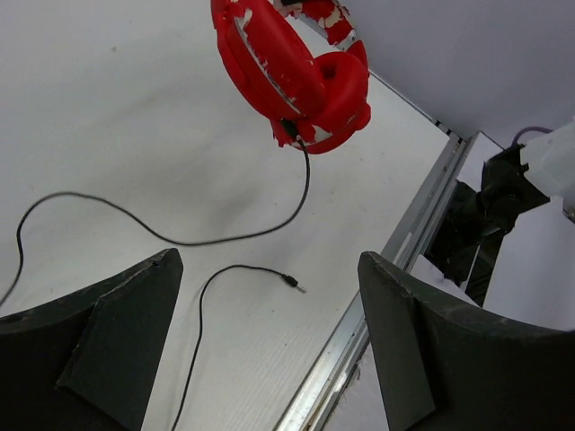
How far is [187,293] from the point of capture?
0.373 metres

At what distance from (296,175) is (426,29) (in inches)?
17.14

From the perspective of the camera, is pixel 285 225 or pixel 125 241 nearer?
pixel 125 241

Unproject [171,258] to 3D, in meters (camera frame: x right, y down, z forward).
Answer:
(-0.045, 0.016, 0.144)

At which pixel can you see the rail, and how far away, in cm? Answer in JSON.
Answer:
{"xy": [415, 235], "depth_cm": 53.5}

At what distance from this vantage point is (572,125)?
408mm

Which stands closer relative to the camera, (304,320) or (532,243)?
(304,320)

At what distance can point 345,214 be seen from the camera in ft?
1.658

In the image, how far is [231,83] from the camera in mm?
561

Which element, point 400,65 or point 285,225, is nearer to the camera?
point 285,225

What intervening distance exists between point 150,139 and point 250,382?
31.7 cm

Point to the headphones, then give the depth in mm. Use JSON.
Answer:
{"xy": [296, 72], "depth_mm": 233}

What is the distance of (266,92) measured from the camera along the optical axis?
24.5 cm

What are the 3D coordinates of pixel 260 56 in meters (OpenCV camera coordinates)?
(-0.013, -0.107, 0.230)

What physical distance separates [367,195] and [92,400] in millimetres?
496

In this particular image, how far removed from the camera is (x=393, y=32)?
0.713 m

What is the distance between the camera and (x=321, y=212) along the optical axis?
49.3 cm

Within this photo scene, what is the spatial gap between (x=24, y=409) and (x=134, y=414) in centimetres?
4.9

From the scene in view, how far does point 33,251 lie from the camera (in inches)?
13.44
